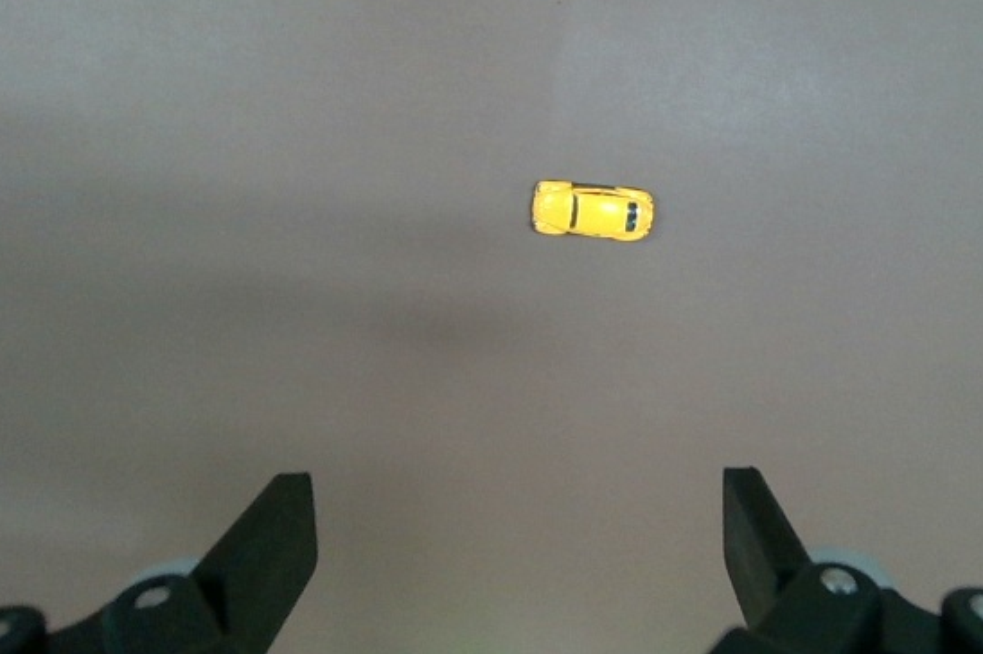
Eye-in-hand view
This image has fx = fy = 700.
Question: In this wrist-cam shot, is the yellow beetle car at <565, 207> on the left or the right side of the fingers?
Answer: right

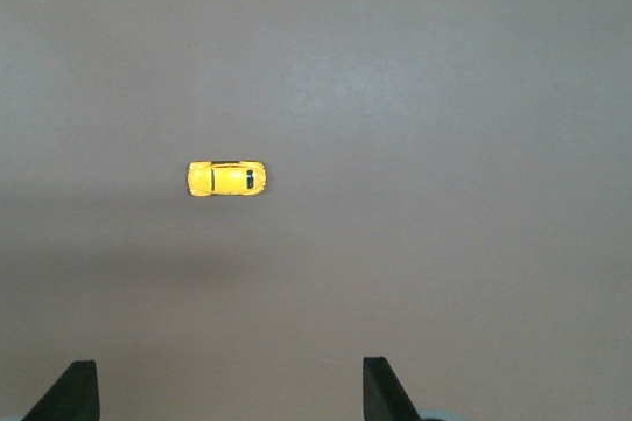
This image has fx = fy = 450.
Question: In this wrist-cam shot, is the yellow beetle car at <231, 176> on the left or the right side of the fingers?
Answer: left

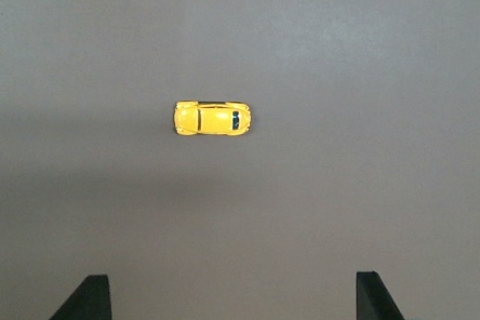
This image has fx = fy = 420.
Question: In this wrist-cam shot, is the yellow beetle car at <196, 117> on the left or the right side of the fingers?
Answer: left

